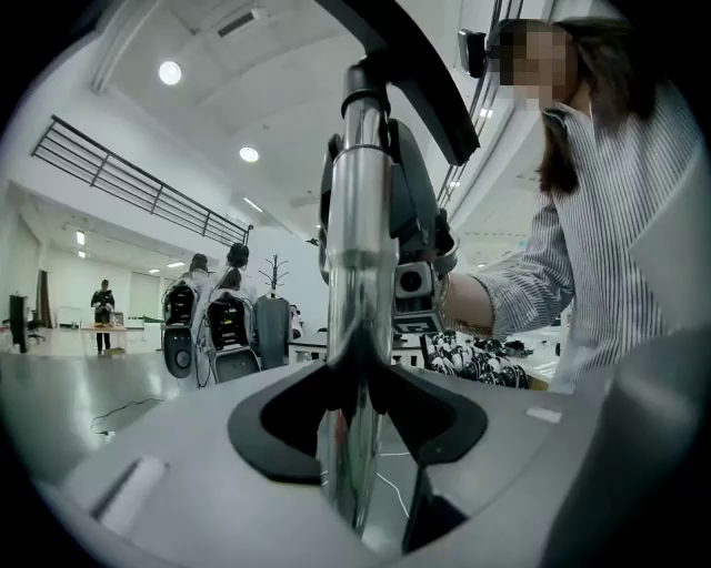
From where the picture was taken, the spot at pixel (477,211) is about 2.2 m away.
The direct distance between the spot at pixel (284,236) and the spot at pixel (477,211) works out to 4.9 m.
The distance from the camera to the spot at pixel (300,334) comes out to 3.9 m.
